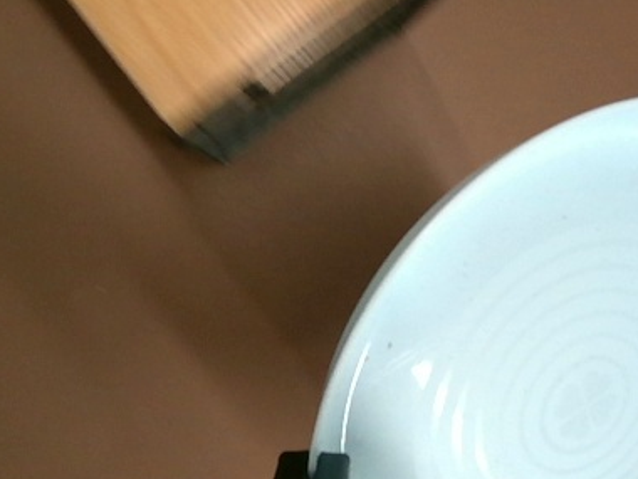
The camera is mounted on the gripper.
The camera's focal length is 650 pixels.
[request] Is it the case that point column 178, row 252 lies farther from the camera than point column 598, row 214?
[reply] yes
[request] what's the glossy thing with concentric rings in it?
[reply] It's a pale white-blue round dish, like a plate or shallow bowl.
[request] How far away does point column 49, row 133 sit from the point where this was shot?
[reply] about 41.9 cm
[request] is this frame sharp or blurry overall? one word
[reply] Blurry
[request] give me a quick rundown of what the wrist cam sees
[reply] A brown surface with a shiny, pale round dish partly in view on the right. A blurry tan object with a dark edge is cut off at the top, and small dark tips, probably the gripper's, show at the bottom by the dish's rim.
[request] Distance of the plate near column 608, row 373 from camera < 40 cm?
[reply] yes
